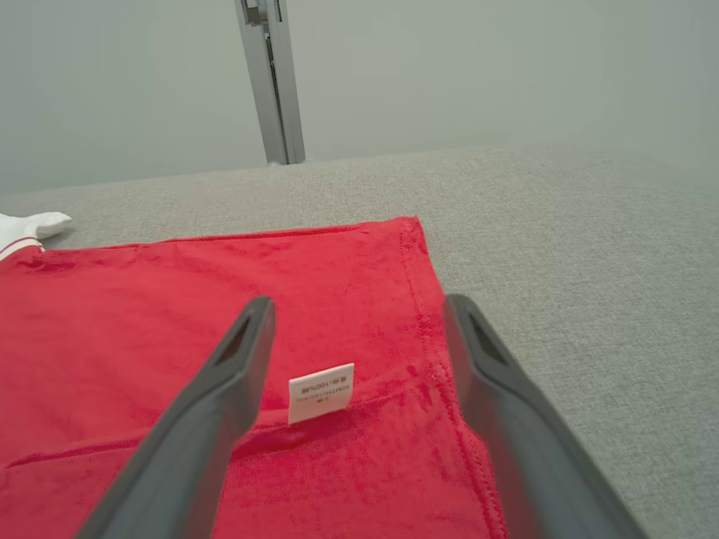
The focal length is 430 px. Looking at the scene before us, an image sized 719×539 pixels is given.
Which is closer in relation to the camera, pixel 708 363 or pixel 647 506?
pixel 647 506

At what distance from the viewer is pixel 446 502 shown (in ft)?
0.538

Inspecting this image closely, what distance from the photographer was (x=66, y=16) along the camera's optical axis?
2.094 ft

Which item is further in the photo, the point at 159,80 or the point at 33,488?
the point at 159,80

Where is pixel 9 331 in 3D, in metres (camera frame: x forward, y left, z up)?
(0.249, 0.215, -0.038)

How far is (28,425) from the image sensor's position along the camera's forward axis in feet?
0.646

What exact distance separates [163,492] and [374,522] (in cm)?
12.5

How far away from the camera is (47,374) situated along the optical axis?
220 mm

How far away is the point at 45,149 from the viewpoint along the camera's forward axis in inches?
29.71

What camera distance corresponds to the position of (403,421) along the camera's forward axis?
18.9 cm

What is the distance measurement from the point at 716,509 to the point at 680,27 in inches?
31.71

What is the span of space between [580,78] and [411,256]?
25.28 inches

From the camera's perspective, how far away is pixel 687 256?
29.1 cm

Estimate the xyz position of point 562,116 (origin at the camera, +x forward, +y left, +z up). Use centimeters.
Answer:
(77.1, -36.2, 27.2)

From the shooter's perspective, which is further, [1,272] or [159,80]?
[159,80]

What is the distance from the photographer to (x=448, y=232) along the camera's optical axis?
320mm

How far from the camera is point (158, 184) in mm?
439

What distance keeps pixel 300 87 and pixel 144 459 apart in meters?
0.749

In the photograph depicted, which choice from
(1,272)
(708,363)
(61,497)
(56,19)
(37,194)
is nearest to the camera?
(61,497)

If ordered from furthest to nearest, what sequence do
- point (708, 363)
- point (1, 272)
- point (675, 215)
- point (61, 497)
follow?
point (675, 215), point (1, 272), point (708, 363), point (61, 497)

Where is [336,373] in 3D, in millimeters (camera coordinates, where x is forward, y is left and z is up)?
(166, 9, -41)

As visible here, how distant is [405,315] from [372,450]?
86mm

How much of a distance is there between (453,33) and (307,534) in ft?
2.405
